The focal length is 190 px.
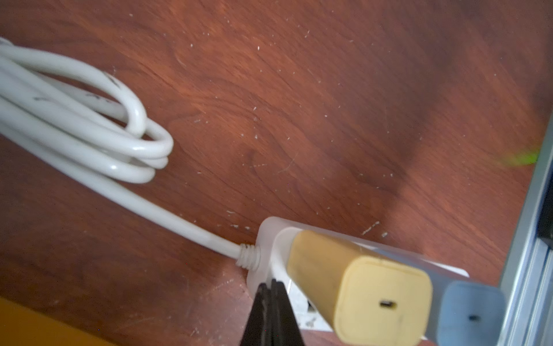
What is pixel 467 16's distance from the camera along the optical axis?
7.30 inches

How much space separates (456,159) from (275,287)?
21.2 cm

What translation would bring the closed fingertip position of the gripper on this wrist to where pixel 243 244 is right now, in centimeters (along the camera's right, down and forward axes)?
(-1.8, -1.0, 2.5)

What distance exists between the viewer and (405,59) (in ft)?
0.536

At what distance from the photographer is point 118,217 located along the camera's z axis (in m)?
0.106

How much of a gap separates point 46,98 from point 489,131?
1.114 feet

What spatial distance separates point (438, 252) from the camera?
0.179 meters

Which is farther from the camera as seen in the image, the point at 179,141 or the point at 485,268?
the point at 485,268

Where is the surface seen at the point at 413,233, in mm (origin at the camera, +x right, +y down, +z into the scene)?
(123, 48, 170)

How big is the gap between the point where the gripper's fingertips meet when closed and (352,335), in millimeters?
40

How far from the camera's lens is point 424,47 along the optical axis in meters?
0.169

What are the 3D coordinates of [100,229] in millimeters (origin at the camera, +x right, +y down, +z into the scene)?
(-93, 27, 104)

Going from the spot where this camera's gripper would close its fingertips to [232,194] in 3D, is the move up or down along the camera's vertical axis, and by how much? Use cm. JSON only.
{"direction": "up", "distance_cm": 3.9}

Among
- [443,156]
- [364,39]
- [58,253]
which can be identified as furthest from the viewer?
[443,156]

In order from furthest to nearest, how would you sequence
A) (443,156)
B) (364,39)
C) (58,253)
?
(443,156) → (364,39) → (58,253)

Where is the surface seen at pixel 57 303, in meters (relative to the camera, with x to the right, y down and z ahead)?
(-0.111, 0.061, 0.099)

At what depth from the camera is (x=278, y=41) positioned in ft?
0.429

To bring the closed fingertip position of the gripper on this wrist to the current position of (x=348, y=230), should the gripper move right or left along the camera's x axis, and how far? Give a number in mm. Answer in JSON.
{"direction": "right", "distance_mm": 59}

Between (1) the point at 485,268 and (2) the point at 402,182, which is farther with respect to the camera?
(1) the point at 485,268

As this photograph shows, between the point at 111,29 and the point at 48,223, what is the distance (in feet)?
0.328

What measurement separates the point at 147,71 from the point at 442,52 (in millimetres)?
240

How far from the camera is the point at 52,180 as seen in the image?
3.85 inches

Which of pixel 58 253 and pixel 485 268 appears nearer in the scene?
pixel 58 253

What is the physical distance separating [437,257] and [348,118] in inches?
5.85

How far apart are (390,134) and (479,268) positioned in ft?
0.549

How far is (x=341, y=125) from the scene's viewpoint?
0.146 m

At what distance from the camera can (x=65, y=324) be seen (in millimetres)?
100
